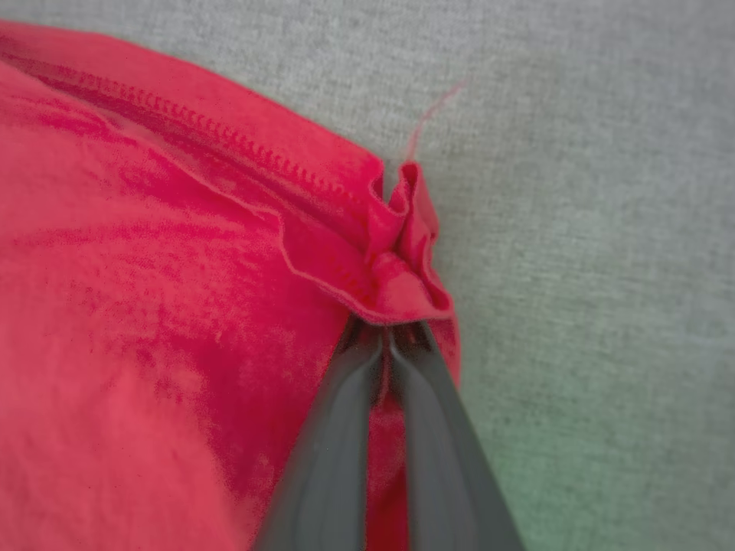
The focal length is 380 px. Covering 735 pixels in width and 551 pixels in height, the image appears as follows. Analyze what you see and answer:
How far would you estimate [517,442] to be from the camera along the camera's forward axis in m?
0.10

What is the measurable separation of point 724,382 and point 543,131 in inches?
3.32

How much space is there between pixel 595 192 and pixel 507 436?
7.1 centimetres

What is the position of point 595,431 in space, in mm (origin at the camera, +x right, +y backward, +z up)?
(61, -97, -42)

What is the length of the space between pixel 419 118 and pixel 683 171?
0.07 m

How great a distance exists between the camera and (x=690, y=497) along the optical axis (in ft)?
0.32

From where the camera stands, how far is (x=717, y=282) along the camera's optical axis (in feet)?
0.31

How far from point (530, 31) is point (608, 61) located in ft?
0.08

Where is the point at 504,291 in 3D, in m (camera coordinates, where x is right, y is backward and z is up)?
(0.038, -0.101, -0.004)

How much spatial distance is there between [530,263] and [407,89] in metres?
0.06

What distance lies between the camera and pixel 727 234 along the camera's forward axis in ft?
0.31

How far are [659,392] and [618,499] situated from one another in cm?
3.1

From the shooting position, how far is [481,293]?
0.334 ft

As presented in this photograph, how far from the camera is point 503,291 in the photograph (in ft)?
0.33

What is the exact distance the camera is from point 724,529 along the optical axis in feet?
0.32

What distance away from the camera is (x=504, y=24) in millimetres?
104

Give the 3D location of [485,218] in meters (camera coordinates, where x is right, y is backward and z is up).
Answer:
(0.033, -0.103, 0.016)

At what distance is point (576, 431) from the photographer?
3.84 inches
